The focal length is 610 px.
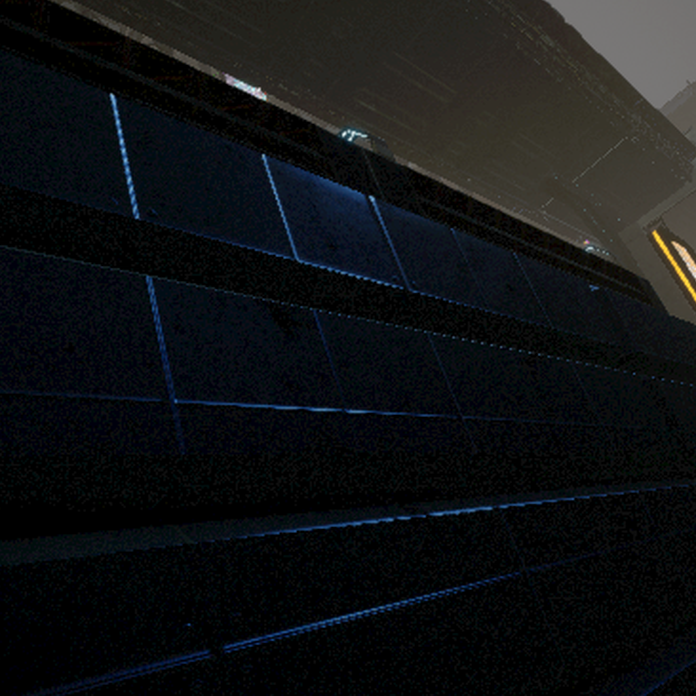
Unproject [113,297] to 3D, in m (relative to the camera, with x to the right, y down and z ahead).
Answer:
(-0.76, -0.16, 1.99)

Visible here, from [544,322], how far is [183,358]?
115 inches

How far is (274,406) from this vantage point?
7.14ft

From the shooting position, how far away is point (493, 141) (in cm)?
2043

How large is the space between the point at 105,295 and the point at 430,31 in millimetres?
16579

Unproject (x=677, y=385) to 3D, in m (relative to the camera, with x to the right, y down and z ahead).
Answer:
(2.96, 0.34, 5.45)

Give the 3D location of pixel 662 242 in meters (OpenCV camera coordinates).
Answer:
(9.28, -3.08, 18.15)

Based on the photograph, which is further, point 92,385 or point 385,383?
point 385,383

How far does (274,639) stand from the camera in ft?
5.50

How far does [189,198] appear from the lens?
2516 mm

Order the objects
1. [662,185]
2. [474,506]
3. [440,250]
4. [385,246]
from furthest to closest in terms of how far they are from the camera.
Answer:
[662,185]
[440,250]
[385,246]
[474,506]

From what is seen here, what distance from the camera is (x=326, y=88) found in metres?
16.7

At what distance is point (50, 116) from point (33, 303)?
868mm

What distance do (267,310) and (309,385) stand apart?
13.7 inches

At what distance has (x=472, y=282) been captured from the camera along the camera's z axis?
151 inches

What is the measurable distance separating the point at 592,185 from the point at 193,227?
2475cm

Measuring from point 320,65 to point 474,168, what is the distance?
7.31m

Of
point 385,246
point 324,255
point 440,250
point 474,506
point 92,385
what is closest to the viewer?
point 92,385

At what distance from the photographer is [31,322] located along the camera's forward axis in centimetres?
176

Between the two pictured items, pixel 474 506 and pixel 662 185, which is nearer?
pixel 474 506

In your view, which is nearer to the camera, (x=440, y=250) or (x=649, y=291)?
(x=440, y=250)

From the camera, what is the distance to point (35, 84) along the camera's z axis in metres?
2.31

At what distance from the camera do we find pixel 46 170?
6.94 feet
